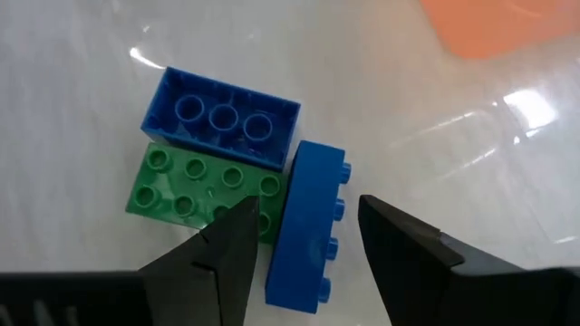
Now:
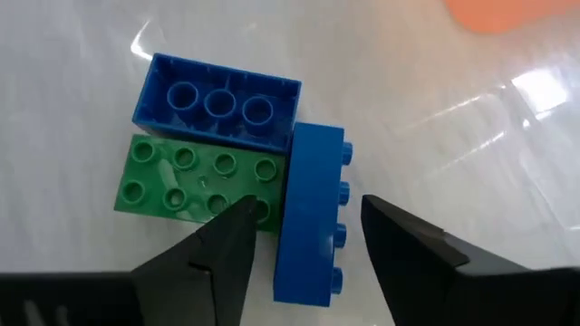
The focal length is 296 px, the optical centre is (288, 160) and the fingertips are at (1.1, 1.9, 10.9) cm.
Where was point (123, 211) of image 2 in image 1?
[135, 213]
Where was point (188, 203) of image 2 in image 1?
[195, 211]
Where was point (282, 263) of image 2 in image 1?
[276, 270]
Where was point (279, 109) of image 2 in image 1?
[278, 127]
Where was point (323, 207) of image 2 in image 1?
[318, 221]
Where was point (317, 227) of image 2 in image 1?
[312, 239]
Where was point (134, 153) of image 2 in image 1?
[149, 160]
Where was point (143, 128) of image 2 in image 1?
[151, 136]
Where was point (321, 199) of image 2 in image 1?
[317, 214]
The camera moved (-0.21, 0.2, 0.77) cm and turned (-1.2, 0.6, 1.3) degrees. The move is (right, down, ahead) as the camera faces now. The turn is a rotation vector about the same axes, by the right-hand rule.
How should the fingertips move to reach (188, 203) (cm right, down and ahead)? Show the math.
Match in image 1: (195, 211)
Lens distortion: small
Without the rotation = (195, 211) rotated by (1.2, -0.6, -1.3) degrees = (193, 207)
Parallax in x = 193 - 188 = 5 px, too small to triangulate
Depth by eye ≈ 12.0 cm
Right of the camera = (x - centre x) · depth / focal length = (188 - 288) · 12.0 / 296 = -4.1 cm
Down from the camera = (y - centre y) · depth / focal length = (203 - 160) · 12.0 / 296 = 1.7 cm
Offset = (right, down, depth) - fingertips = (-4.1, 1.7, 12.0) - (1.1, 1.9, 10.9) = (-5.2, -0.2, 1.1) cm
Would closing now pinch that exact spot? no
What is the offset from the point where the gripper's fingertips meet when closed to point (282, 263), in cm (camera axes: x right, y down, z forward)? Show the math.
Match in image 1: (276, 270)
Lens distortion: small
Without the rotation = (276, 270) rotated by (1.2, -0.6, -1.3) degrees = (275, 263)
Parallax in x = 275 - 282 = -7 px, too small to triangulate
Depth by eye ≈ 10.0 cm
Right of the camera = (x - centre x) · depth / focal length = (282 - 288) · 10.0 / 296 = -0.2 cm
Down from the camera = (y - centre y) · depth / focal length = (263 - 160) · 10.0 / 296 = 3.5 cm
Offset = (right, down, depth) - fingertips = (-0.2, 3.5, 10.0) - (1.1, 1.9, 10.9) = (-1.3, 1.6, -0.9) cm
Would closing now pinch that exact spot? maybe
